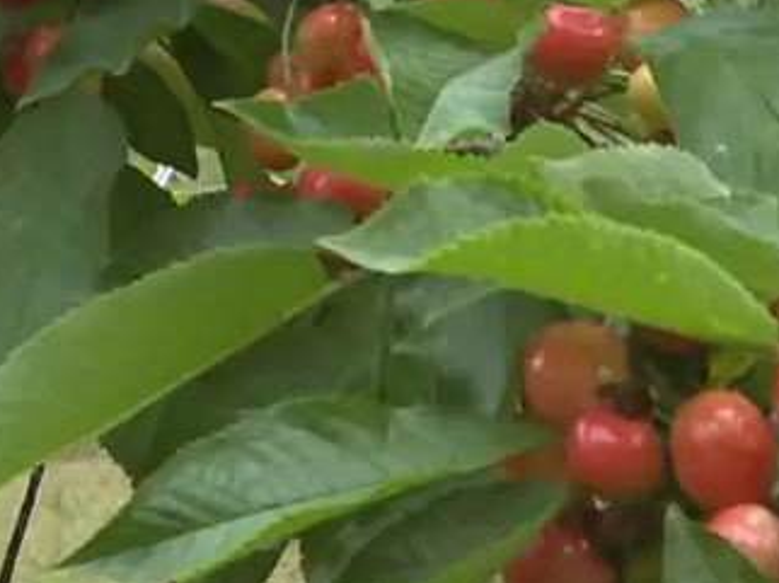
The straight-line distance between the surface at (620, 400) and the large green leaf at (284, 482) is 0.065 m.
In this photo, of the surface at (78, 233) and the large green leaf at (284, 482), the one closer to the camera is the large green leaf at (284, 482).
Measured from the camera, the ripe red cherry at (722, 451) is 0.544 m away.
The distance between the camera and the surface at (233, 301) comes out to 0.577 m.
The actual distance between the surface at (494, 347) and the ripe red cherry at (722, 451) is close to 0.060 m.
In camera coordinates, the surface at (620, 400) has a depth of 0.565 m.
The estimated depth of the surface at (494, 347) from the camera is 0.592 m.
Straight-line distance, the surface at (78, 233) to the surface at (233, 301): 0.096 m.
